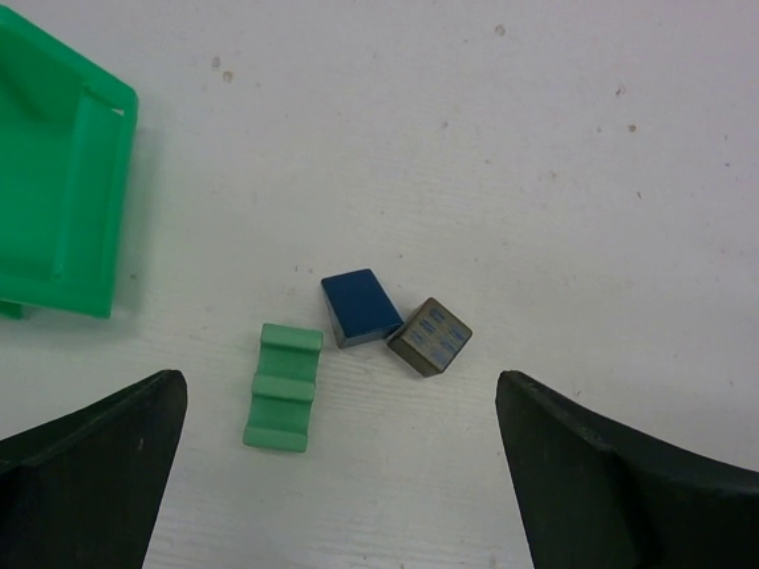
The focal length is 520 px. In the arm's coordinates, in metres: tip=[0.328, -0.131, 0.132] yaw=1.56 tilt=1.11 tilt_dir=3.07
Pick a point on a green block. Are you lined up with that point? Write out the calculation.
Green block: pixel (283, 385)
Spot straight below the gripper: (314, 433)
Error right in the picture ≈ -0.017 m
Error up in the picture ≈ 0.021 m
Picture right, in the arm's axes = (cos(yaw), sin(yaw)) = (cos(1.56), sin(1.56)) = (0.011, 1.000)
Picture up, in the arm's axes = (-sin(yaw), cos(yaw)) = (-1.000, 0.011)
Move = error right × picture right + error up × picture up = -0.017 × (0.011, 1.000) + 0.021 × (-1.000, 0.011) = (-0.021, -0.017) m
Goal = tip + move = (0.328, -0.131) + (-0.021, -0.017) = (0.307, -0.148) m
Length of the move = √((-0.021)² + (-0.017)²) = 0.027 m
Lined up (within 0.02 m)? 0.027 ≥ 0.02, so no
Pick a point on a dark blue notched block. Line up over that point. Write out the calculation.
Dark blue notched block: pixel (362, 312)
Spot straight below the gripper: (314, 433)
Error right in the picture ≈ 0.021 m
Error up in the picture ≈ 0.058 m
Picture right, in the arm's axes = (cos(yaw), sin(yaw)) = (cos(1.56), sin(1.56)) = (0.011, 1.000)
Picture up, in the arm's axes = (-sin(yaw), cos(yaw)) = (-1.000, 0.011)
Move = error right × picture right + error up × picture up = 0.021 × (0.011, 1.000) + 0.058 × (-1.000, 0.011) = (-0.058, 0.022) m
Goal = tip + move = (0.328, -0.131) + (-0.058, 0.022) = (0.270, -0.109) m
Length of the move = √((-0.058)² + 0.022²) = 0.062 m
Lined up to begin with (within 0.02 m)? 0.062 ≥ 0.02, so no
